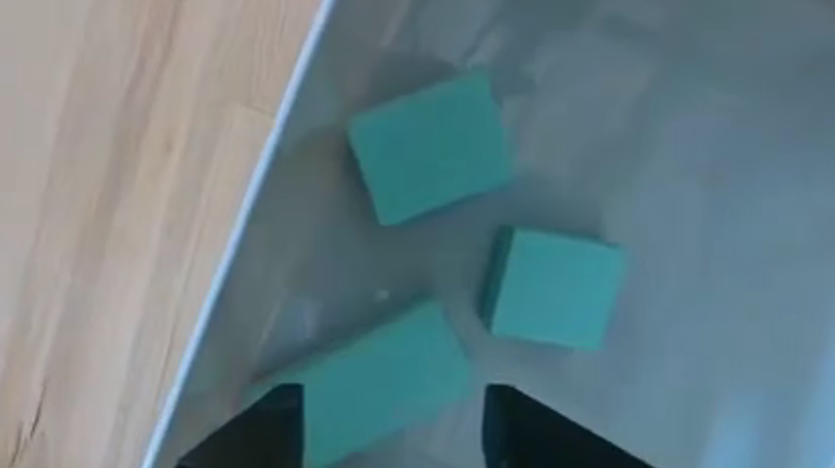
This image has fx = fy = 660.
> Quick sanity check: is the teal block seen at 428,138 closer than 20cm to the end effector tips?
yes
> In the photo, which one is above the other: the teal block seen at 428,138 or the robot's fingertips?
the teal block seen at 428,138
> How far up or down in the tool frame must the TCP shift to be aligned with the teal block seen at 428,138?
up 3.8cm
